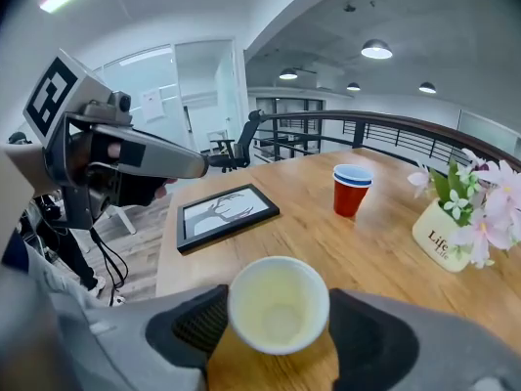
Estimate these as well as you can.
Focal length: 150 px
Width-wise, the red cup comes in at 2 in.
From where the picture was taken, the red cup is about 10 in away.
